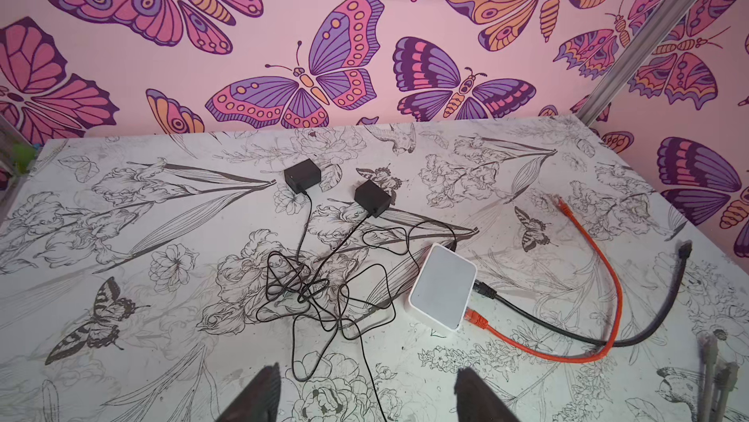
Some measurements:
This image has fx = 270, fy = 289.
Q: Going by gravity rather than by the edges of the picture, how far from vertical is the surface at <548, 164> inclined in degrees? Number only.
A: 90
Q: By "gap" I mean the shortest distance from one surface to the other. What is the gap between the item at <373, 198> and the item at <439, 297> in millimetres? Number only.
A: 90
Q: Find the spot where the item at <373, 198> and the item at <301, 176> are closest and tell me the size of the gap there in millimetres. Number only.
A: 62
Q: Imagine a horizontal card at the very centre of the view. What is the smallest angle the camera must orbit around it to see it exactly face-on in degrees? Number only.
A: 41
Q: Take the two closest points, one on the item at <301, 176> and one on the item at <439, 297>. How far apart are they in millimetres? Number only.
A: 202
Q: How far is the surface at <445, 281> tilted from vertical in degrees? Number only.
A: 89
